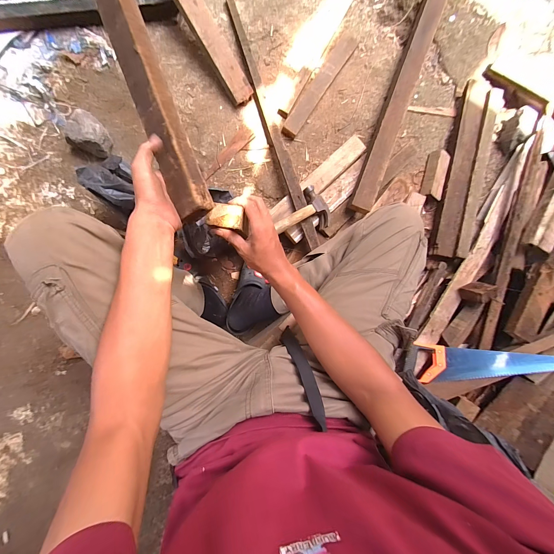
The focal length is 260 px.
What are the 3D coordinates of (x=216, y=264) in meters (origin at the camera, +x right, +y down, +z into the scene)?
(-0.184, -0.039, 0.796)

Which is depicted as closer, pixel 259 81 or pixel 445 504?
pixel 445 504

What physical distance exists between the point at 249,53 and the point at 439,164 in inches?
25.82

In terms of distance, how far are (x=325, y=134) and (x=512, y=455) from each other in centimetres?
93.2

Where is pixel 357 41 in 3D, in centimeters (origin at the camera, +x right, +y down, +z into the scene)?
(24.3, -71.4, 79.8)

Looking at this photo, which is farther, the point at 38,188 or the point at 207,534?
the point at 38,188

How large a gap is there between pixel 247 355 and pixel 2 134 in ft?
2.945

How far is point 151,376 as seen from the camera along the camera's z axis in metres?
0.311

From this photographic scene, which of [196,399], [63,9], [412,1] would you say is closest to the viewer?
[196,399]

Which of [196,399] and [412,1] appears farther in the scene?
[412,1]

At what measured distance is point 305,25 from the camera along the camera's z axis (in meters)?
0.799

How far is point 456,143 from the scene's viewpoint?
83.8 centimetres

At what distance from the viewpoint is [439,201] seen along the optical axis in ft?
2.761

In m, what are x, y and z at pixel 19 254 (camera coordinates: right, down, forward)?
(-0.325, -0.029, 0.331)

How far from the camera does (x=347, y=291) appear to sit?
485 mm

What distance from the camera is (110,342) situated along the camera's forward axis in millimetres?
299

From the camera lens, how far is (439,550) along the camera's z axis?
0.620ft

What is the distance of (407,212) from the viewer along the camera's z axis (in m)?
0.507

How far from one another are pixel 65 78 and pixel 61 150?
0.640ft

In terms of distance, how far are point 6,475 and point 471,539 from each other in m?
1.108

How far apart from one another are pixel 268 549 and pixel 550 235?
1.016 meters

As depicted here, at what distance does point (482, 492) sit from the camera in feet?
0.743

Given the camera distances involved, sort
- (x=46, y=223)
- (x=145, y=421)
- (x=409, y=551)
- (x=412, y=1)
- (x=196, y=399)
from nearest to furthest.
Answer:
1. (x=409, y=551)
2. (x=145, y=421)
3. (x=46, y=223)
4. (x=196, y=399)
5. (x=412, y=1)
